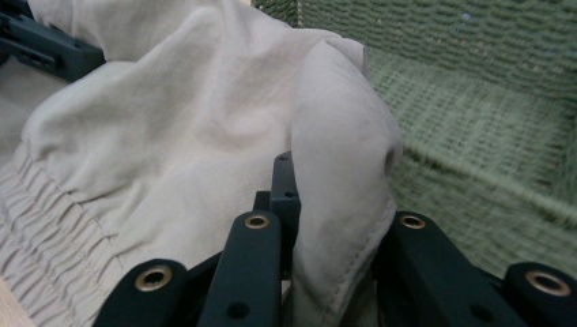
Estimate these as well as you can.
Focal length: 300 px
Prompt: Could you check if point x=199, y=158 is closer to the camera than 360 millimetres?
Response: Yes.

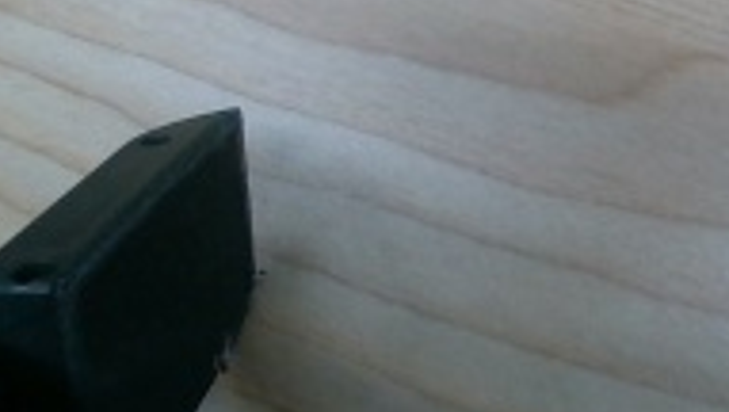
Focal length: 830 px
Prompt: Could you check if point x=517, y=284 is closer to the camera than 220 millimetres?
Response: Yes.

